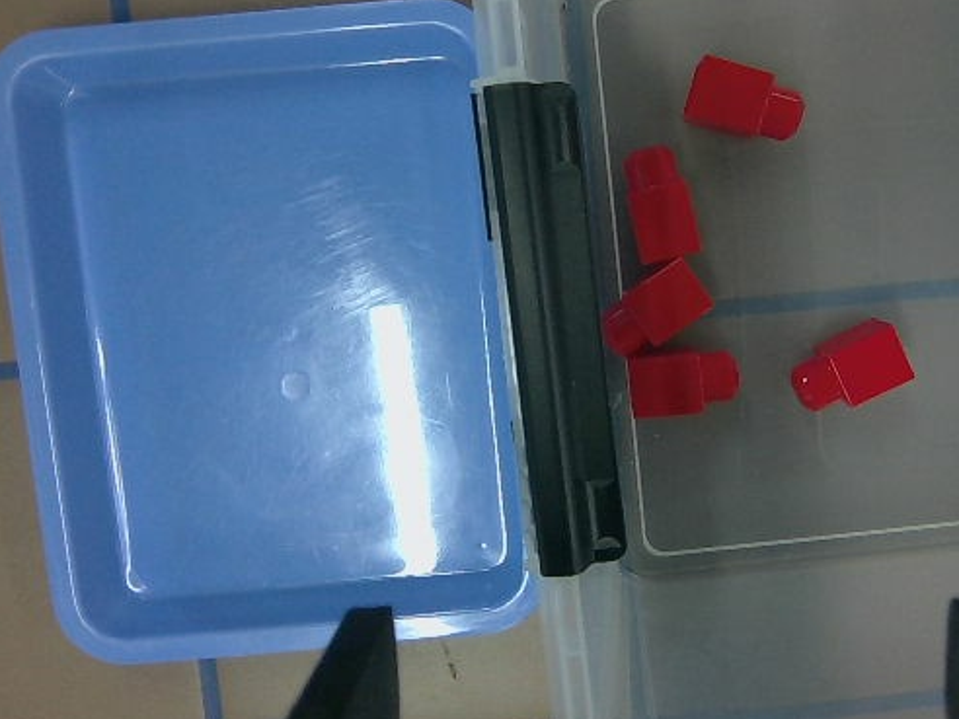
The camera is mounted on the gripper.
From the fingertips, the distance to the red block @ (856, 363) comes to thirty-three centimetres.
